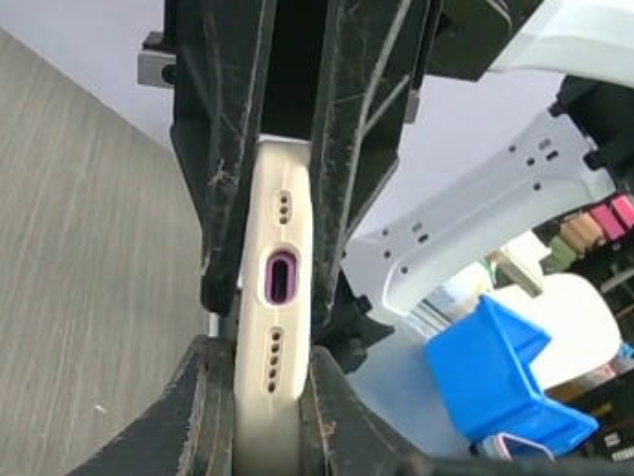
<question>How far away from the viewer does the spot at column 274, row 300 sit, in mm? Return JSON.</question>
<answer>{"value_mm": 119}</answer>
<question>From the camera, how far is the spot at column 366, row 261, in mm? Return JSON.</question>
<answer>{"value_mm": 555}</answer>
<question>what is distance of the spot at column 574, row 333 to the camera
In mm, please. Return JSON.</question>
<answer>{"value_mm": 2162}</answer>
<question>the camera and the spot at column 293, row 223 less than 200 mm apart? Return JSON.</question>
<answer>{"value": true}</answer>
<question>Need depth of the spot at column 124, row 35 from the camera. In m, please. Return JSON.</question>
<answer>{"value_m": 0.737}</answer>
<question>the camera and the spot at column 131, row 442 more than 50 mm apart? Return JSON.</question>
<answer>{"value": true}</answer>
